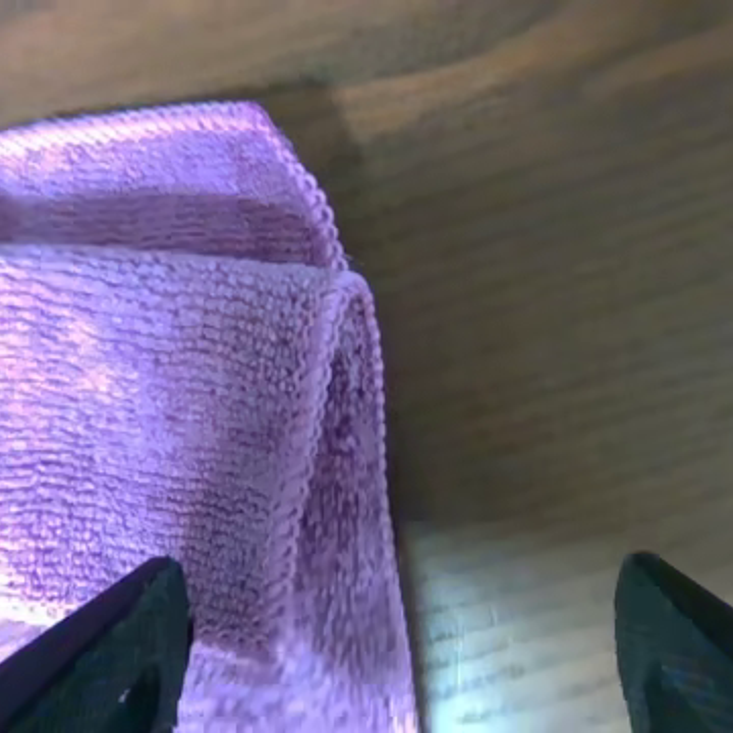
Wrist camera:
Operator: For alignment with the purple cloth at (x=66, y=353), what lateral step should the arm take?
1) 5.1 cm right
2) 5.1 cm left
Robot: 2
Operator: How far must I push the gripper forward so the fingertips line up with the purple cloth at (x=66, y=353)?
Robot: 2.2 cm.
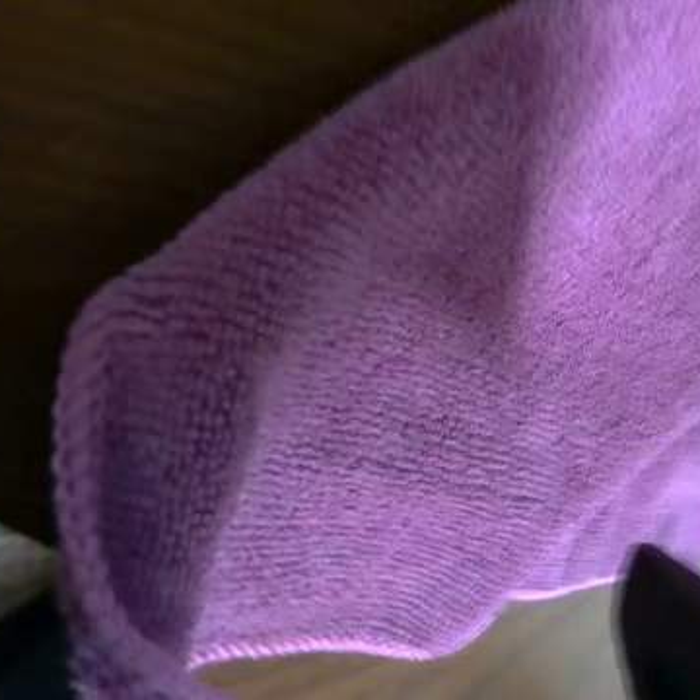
Operator: For alignment with the purple cloth at (x=440, y=378), what lateral step should the arm take?
Robot: 1.2 cm right.
Operator: How far must I push the gripper forward so the fingertips line up with the purple cloth at (x=440, y=378)?
1) 3.2 cm
2) 2.0 cm
Robot: 1
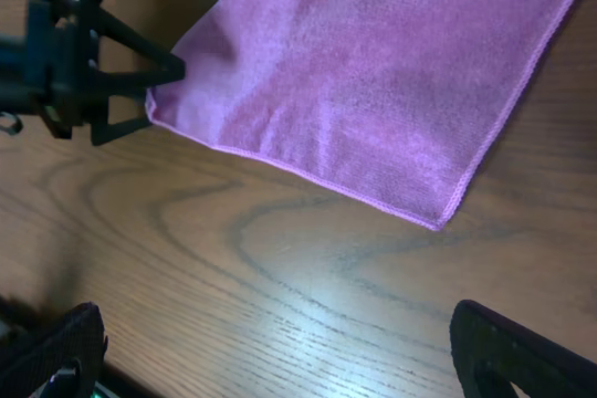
Operator: For alignment with the purple cloth at (x=357, y=92), what lateral step should the arm take?
1) 5.8 cm right
2) 5.8 cm left
Robot: 1
Operator: How far must I push the gripper forward so the fingertips line up with the purple cloth at (x=357, y=92)?
1) 11.0 cm
2) 18.5 cm
Robot: 2
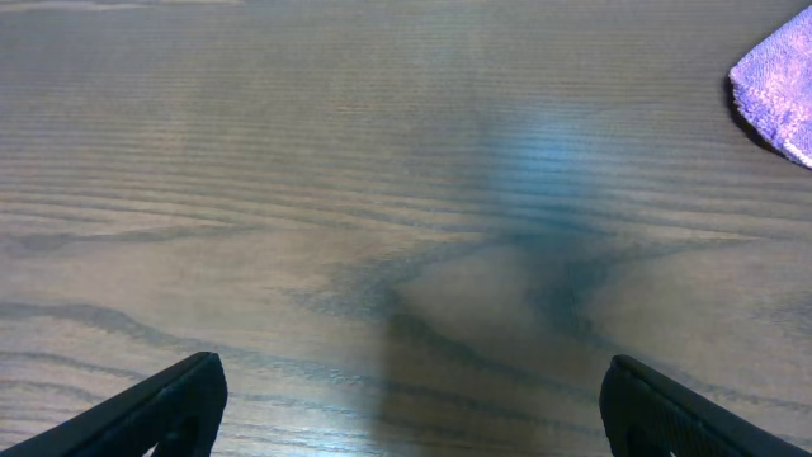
Operator: For alignment with the purple cloth at (x=770, y=75), what lateral step should the arm take?
1) 19.9 cm left
2) 19.9 cm right
Robot: 2
Operator: How far must I push the gripper forward so the fingertips line up with the purple cloth at (x=770, y=75)?
1) 11.7 cm
2) 16.8 cm
3) 34.7 cm
4) 24.1 cm
Robot: 2
